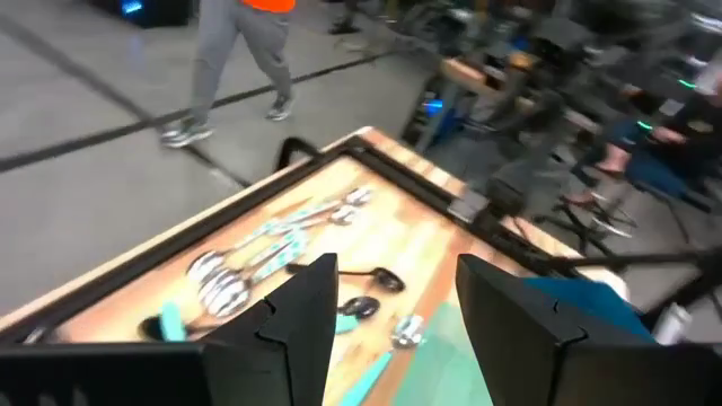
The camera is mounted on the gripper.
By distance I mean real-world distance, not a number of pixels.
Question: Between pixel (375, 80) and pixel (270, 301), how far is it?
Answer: Approx. 393 centimeters.

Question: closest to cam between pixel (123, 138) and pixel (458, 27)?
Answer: Pixel (123, 138).

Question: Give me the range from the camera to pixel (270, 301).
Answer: Approx. 7 centimeters.

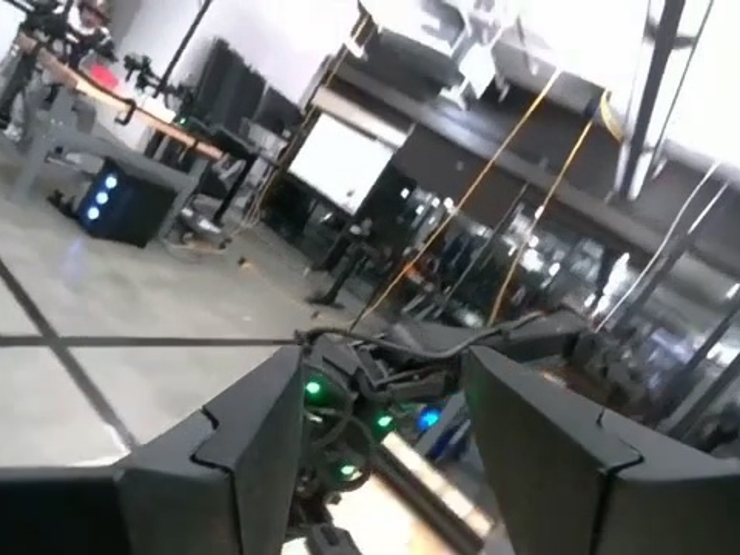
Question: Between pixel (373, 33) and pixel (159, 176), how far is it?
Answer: Approx. 303 centimeters.

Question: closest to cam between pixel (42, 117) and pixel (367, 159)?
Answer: Pixel (42, 117).

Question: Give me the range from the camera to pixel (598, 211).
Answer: Approx. 490 centimeters.

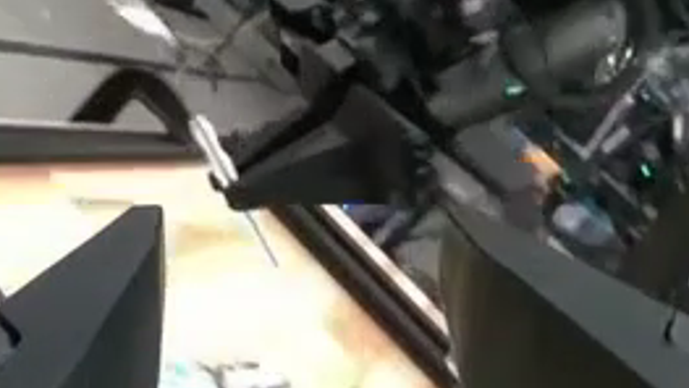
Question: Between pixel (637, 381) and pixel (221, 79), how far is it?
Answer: Approx. 437 centimeters.

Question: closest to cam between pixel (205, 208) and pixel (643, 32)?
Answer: Pixel (643, 32).

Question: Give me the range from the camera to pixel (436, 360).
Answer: Approx. 80 centimeters.

